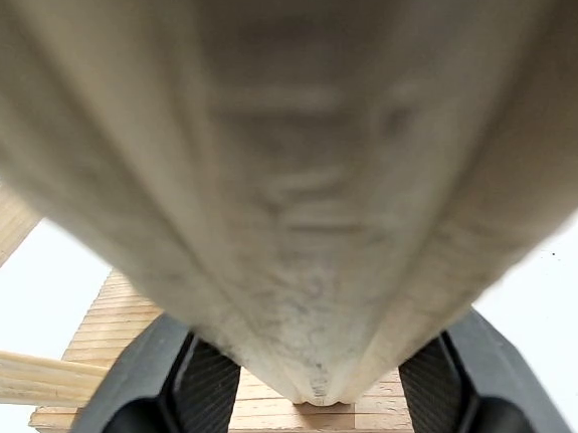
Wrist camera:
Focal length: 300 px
Input: Does point x=497, y=96 or point x=456, y=338 sit farther from the camera?
Output: point x=456, y=338
Input: Give the depth of point x=103, y=40 relative to the camera. (in millimeters) No need to be exact. Don't use digits.
Output: thirty-two millimetres
Input: how far away is point x=52, y=166 from the camera in this shot
(in millimeters) No need to be exact. Don't use digits.
Output: thirty-nine millimetres
Input: is point x=416, y=64 closer than 17 millimetres to the camera
Answer yes or no.
Output: no
Input: Along the viewing direction, how far away is point x=121, y=114 (millimeters)? No need to be exact. Don't use digits.
Output: thirty-six millimetres
Input: I'd like the distance from the camera to point x=189, y=386. (in millimeters) No need to be exact. Don't use digits.
Output: fifty-nine millimetres
